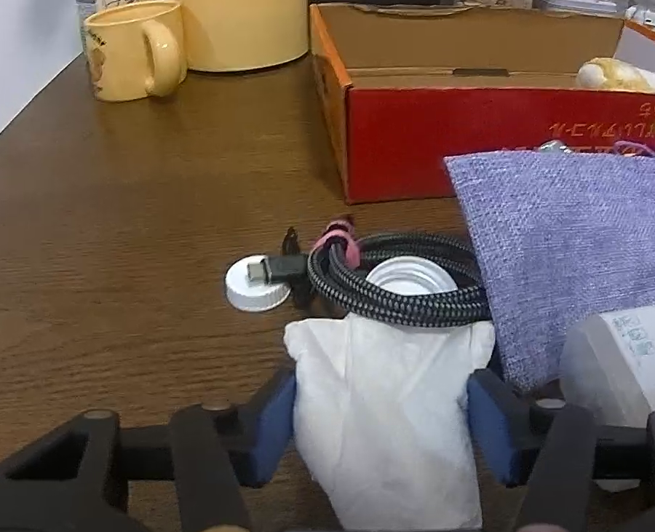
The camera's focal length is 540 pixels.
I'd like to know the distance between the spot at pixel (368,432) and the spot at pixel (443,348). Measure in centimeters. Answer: About 4.2 centimeters.
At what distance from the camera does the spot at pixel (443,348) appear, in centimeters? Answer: About 16.5 centimeters.
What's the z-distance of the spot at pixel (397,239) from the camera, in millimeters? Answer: About 243 millimeters.
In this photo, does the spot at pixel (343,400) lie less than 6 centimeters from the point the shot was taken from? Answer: No.
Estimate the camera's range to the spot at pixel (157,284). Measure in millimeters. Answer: About 261 millimeters.
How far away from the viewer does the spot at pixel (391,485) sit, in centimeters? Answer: About 12.8 centimeters.
